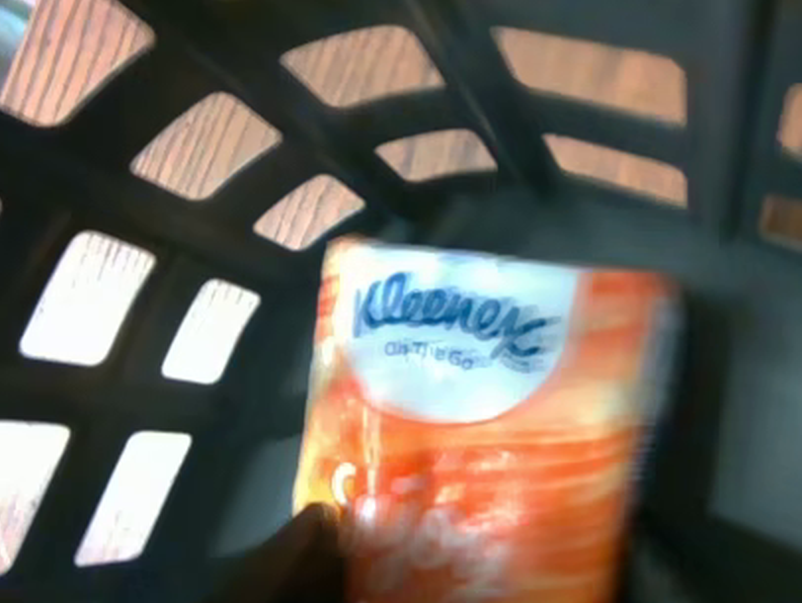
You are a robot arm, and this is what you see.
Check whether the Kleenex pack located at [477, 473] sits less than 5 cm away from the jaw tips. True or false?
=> true
